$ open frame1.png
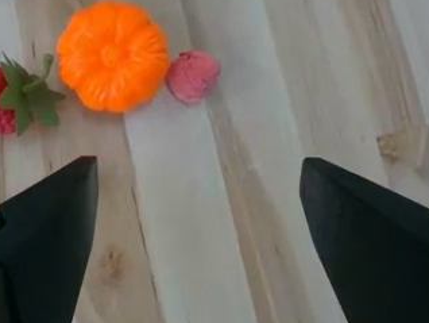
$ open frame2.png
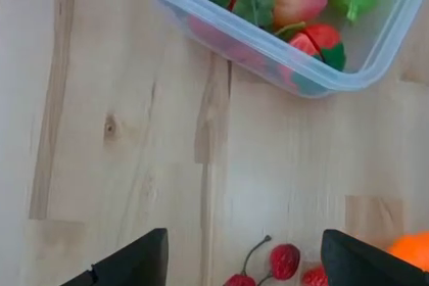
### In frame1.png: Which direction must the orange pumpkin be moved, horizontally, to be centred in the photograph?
right

